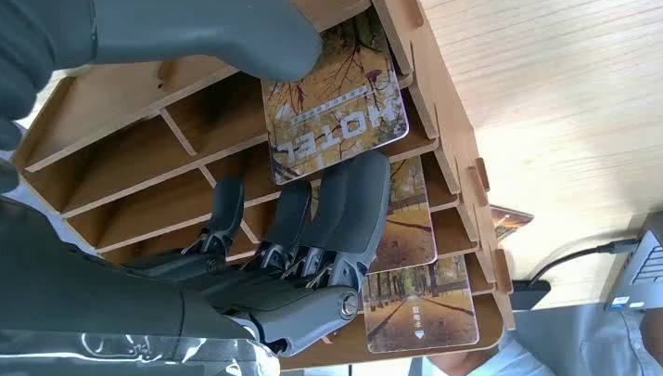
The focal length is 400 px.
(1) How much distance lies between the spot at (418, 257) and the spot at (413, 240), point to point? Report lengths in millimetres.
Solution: 7 millimetres
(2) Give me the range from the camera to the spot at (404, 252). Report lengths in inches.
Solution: 6.1 inches
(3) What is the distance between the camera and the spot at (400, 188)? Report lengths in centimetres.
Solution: 16.3 centimetres
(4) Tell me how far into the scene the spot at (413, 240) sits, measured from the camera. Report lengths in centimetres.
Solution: 15.6 centimetres
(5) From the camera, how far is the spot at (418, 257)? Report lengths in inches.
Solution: 6.0 inches
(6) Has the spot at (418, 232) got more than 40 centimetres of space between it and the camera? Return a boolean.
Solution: false
